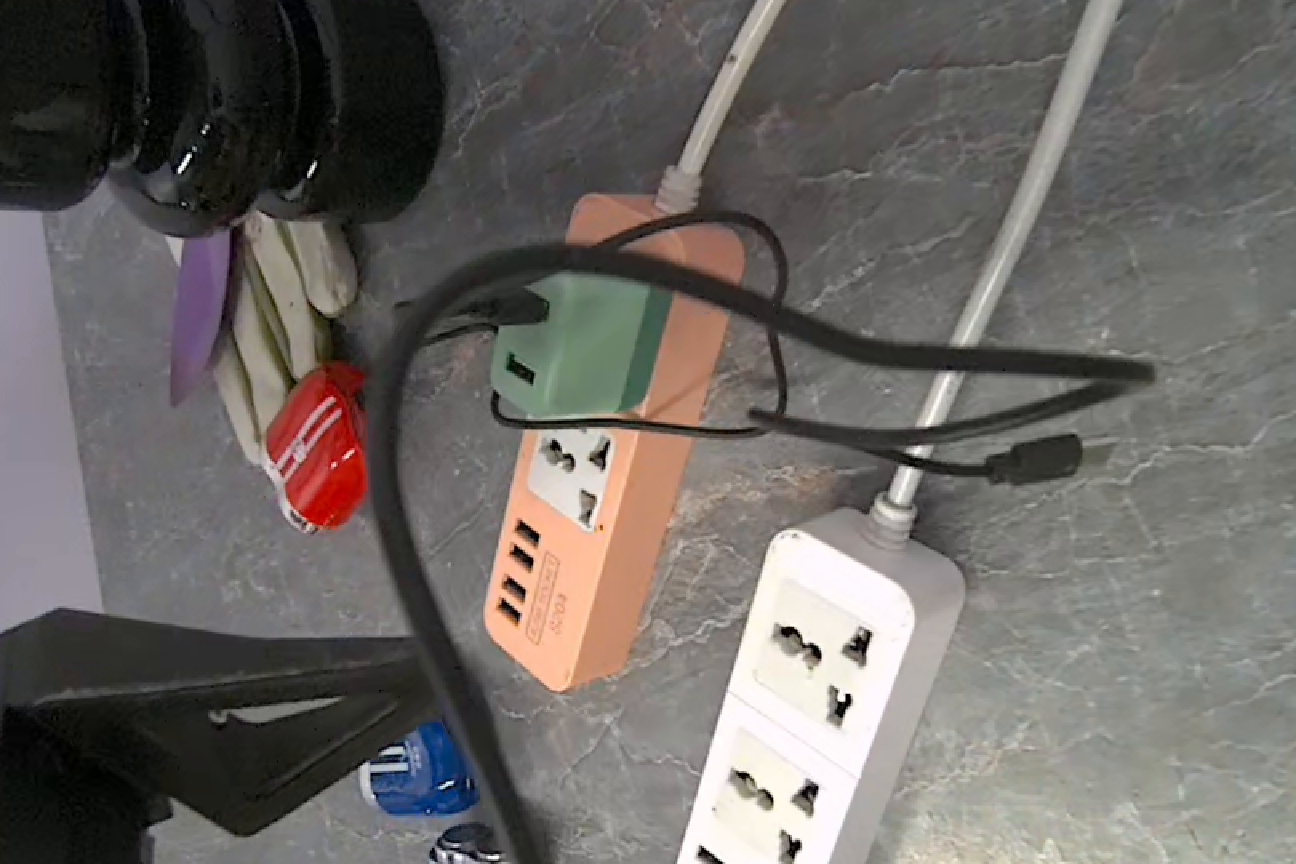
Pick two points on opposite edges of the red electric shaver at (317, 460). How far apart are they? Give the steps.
Real size ≈ 6.6 cm
Endpoints: (314, 372), (320, 530)
Size in the image = √((320 − 314)² + (530 − 372)²) = 158 px
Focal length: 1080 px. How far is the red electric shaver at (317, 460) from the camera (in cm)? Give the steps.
Distance from the camera = focal length × real size / size in the image = 1080 × 6.6 / 158 = 45.1 cm
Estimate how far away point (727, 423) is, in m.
0.354
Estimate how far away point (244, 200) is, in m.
0.385
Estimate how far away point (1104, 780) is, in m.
0.291
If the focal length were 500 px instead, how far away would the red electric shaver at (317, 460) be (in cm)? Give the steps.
Distance from the camera = focal length × real size / size in the image = 500 × 6.6 / 158 = 20.9 cm
